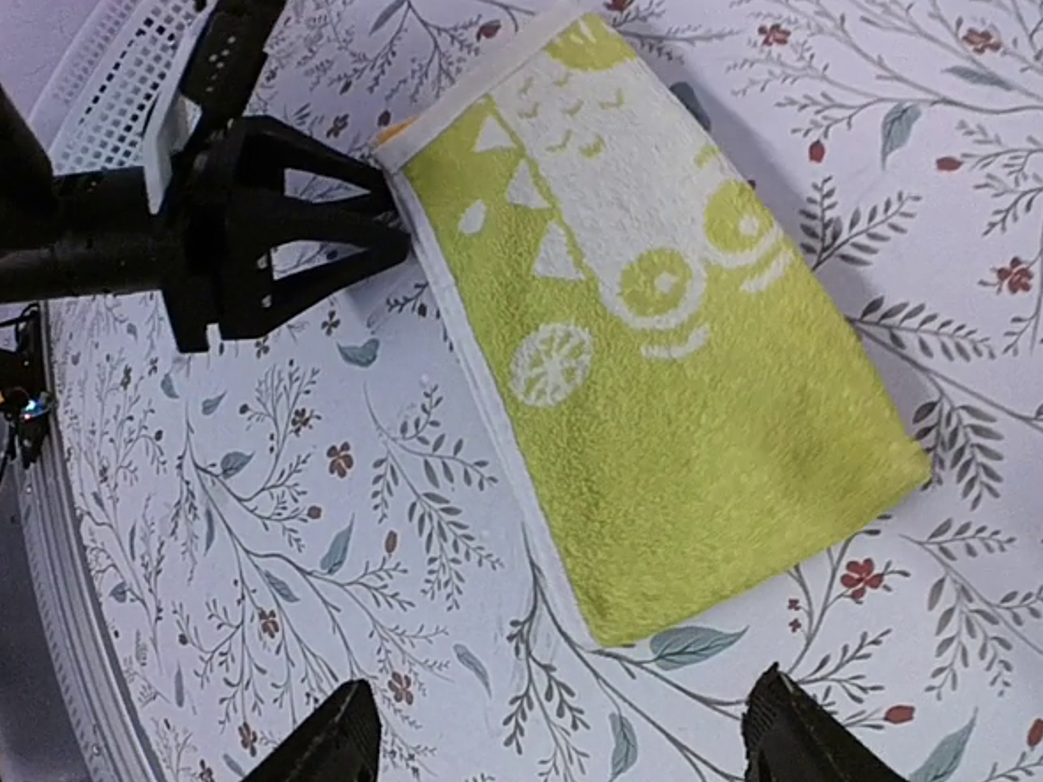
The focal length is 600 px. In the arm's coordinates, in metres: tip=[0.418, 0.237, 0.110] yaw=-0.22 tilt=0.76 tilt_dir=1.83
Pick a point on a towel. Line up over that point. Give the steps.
Towel: at (690, 415)
Where the gripper would land: (682, 627)
Gap right in the picture ≈ 0.007 m
Gap up in the picture ≈ 0.067 m
Picture right, in the arm's axes = (cos(yaw), sin(yaw)) = (cos(-0.22), sin(-0.22)) = (0.976, -0.218)
Picture up, in the arm's axes = (-sin(yaw), cos(yaw)) = (0.218, 0.976)
Move = gap right * picture right + gap up * picture up = 0.007 * (0.976, -0.218) + 0.067 * (0.218, 0.976) = (0.021, 0.064) m
Target = tip + move = (0.418, 0.237) + (0.021, 0.064) = (0.439, 0.301) m
Distance to move = sqrt(0.021^2 + 0.064^2) = 0.067 m
Lined up before the move (within 0.02 m)? 0.067 >= 0.02, so no
